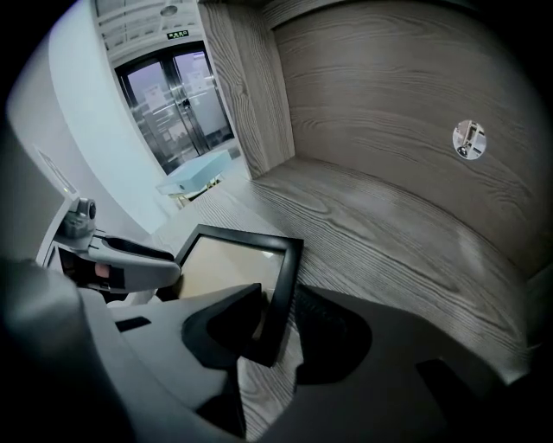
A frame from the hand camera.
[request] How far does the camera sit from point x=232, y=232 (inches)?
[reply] That's 6.3 inches.
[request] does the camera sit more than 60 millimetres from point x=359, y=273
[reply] Yes
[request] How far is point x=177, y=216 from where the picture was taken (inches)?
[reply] It's 9.0 inches away.
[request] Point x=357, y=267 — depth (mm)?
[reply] 112 millimetres or so.
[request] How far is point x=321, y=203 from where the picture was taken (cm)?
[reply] Depth: 17.8 centimetres.
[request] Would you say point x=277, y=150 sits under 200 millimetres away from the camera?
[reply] No
